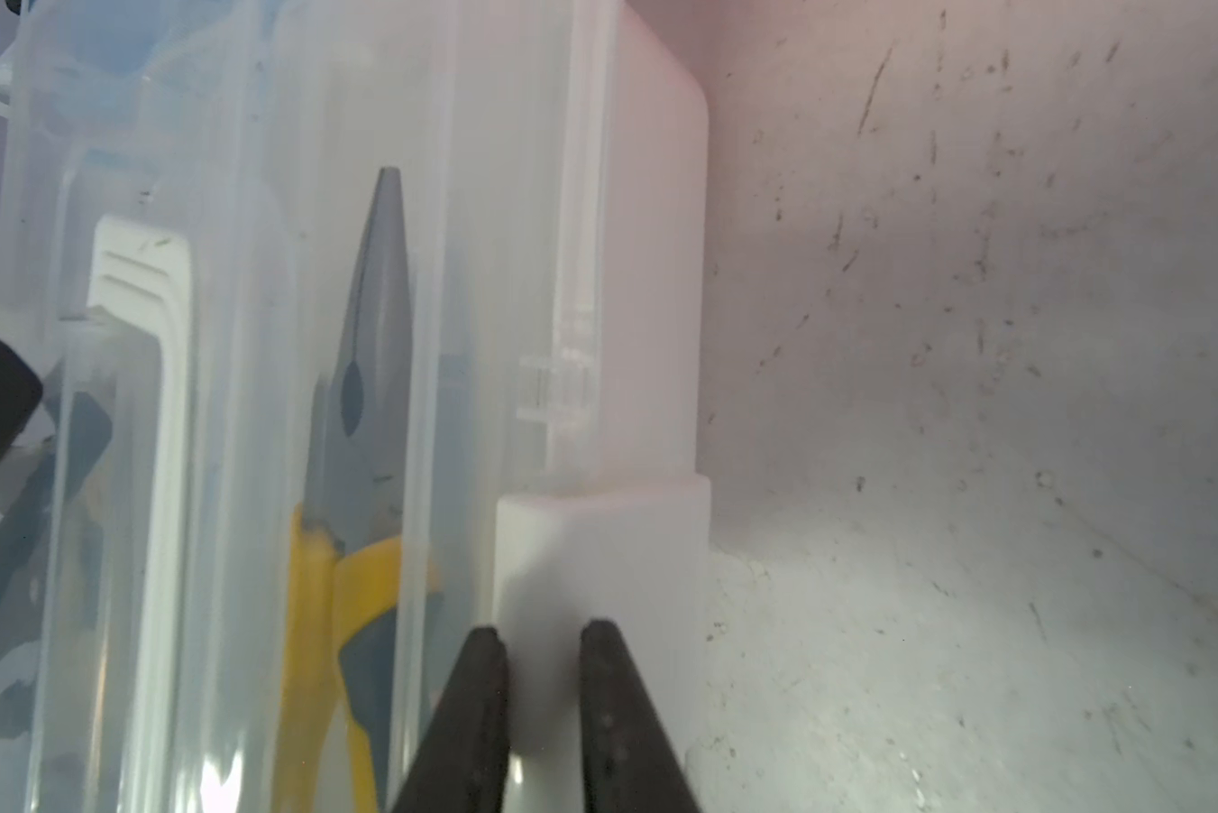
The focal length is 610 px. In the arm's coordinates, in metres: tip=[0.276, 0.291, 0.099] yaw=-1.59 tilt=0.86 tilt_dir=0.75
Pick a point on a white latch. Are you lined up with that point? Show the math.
White latch: at (605, 551)
Spot straight below the gripper: (745, 554)
Offset right in the image ≈ 0.009 m, ignoring height (the point only appears left of the landing spot because of the viewpoint)
Offset up in the image ≈ 0.016 m
Image right, in the arm's axes = (cos(yaw), sin(yaw)) = (cos(-1.59), sin(-1.59)) = (-0.019, -1.000)
Image up, in the arm's axes = (-sin(yaw), cos(yaw)) = (1.000, -0.019)
Move = offset right × image right + offset up × image up = 0.009 × (-0.019, -1.000) + 0.016 × (1.000, -0.019) = (0.016, -0.009) m
Target = tip + move = (0.276, 0.291) + (0.016, -0.009) = (0.292, 0.282) m
Distance to move = √(0.016² + (-0.009)²) = 0.018 m
Lined up (within 0.02 m)? 0.018 < 0.02, so yes
